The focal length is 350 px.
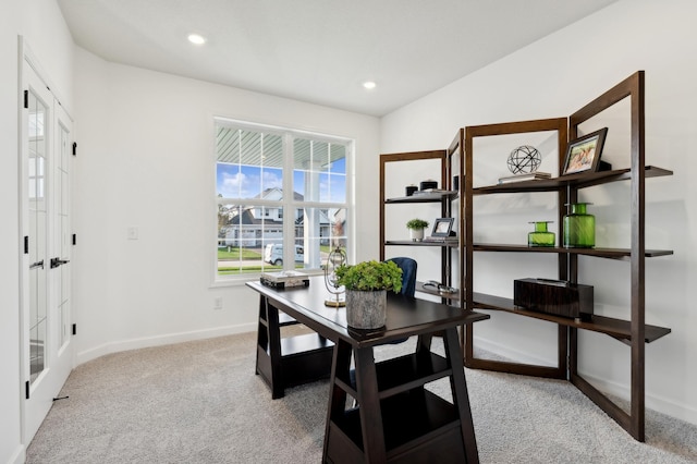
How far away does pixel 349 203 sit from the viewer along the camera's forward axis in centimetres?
472

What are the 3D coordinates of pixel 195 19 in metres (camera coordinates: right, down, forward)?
(-1.14, -1.58, 2.57)

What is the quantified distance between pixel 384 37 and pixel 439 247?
217 cm

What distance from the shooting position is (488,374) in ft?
9.00

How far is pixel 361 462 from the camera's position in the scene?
1.40 metres

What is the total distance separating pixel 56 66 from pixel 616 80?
3883 mm

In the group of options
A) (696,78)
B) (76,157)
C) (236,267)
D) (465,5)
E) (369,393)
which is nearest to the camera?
(369,393)

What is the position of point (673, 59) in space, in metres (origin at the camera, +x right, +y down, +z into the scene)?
(1.98, -1.05, 2.11)

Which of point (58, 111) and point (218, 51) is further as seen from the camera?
point (218, 51)

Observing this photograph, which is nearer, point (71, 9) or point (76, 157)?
point (71, 9)

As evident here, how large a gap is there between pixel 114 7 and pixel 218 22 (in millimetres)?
688

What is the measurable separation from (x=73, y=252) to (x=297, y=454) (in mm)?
2552

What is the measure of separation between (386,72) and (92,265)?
130 inches

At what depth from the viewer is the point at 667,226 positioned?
7.00 feet

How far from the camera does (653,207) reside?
2189 mm

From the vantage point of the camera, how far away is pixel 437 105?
389 cm

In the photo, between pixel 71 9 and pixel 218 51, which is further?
pixel 218 51

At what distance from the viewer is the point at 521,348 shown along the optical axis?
302cm

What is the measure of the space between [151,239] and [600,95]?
397 centimetres

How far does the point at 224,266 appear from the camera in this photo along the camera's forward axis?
3883 millimetres

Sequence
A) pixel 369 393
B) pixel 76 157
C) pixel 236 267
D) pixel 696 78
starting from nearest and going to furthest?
pixel 369 393 < pixel 696 78 < pixel 76 157 < pixel 236 267

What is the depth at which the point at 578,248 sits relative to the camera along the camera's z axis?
234 cm

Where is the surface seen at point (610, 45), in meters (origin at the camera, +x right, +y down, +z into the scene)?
(1.82, -1.30, 2.41)
